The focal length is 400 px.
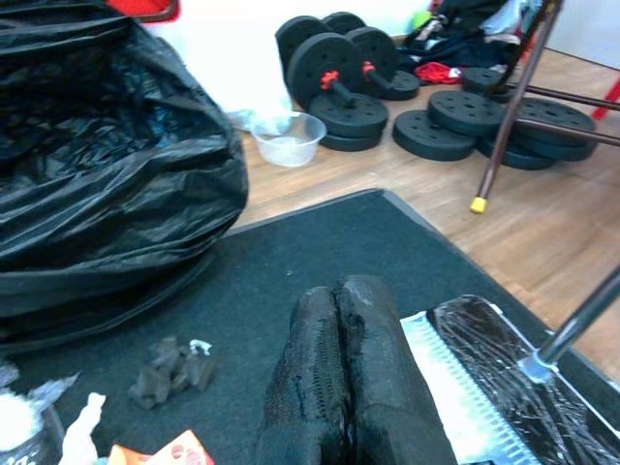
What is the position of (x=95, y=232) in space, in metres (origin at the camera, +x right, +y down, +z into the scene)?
(-0.243, -0.001, 0.434)

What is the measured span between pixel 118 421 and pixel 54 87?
1.560 feet

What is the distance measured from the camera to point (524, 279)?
68.5cm

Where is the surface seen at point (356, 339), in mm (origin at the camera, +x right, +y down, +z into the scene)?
(7, 19, 69)

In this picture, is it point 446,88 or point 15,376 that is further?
point 446,88

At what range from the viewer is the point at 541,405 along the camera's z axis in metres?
0.420

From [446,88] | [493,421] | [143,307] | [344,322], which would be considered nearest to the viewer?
[344,322]

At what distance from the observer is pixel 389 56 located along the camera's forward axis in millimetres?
1093

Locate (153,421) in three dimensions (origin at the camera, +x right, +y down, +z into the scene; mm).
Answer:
(-181, 213, 442)

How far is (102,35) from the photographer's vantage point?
549 mm

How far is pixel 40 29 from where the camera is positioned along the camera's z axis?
1.652 feet

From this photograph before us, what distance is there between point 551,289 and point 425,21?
3.831ft

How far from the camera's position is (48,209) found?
0.402 m

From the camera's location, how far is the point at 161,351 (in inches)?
19.25

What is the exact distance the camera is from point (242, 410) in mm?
462

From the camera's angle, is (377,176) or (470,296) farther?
(377,176)

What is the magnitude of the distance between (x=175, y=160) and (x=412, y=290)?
40.0 cm

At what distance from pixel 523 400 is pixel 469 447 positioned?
77 millimetres

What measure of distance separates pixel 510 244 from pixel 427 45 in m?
0.963

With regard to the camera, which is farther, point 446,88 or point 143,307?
point 446,88

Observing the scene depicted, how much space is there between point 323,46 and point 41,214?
2.548 feet

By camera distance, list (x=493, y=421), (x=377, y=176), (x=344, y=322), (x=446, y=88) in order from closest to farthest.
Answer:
(x=344, y=322)
(x=493, y=421)
(x=377, y=176)
(x=446, y=88)

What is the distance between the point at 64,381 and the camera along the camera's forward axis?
0.462 metres
